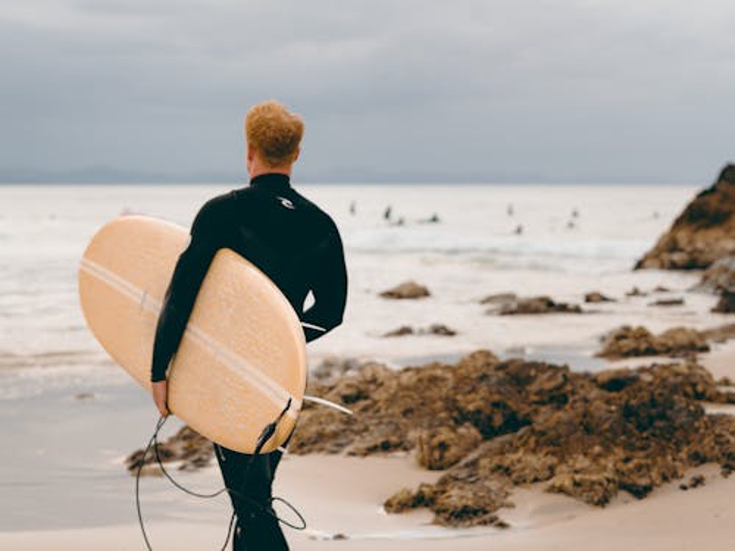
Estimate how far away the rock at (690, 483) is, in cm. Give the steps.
Endpoints: (678, 487), (705, 478)
True span ≈ 17.2 cm
Span in pixels = sqrt((705 - 678)^2 + (487 - 478)^2) = 28 px
Focal length ≈ 900 px
Distance from the camera = focal length * true span / span in pixels = 900 * 17.2 / 28 = 552.9 cm
